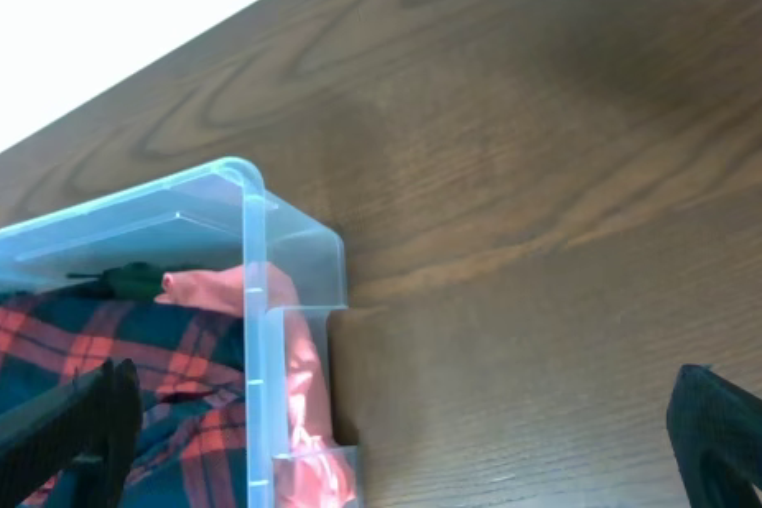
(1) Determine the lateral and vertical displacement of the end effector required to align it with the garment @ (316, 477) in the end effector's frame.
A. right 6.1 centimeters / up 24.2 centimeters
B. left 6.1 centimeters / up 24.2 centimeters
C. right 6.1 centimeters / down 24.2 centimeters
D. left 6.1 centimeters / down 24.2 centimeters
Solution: D.
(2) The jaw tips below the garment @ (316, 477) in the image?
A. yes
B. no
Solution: B.
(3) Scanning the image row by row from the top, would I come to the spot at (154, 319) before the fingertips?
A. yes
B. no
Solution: A.
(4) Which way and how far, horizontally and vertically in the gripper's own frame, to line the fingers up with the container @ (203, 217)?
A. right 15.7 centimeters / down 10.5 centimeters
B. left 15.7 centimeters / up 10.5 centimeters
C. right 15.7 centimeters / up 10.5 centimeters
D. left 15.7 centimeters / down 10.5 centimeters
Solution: D.
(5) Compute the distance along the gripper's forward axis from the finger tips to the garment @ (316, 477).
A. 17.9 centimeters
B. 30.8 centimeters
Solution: A.
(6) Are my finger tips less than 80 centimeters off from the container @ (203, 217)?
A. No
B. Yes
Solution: B.
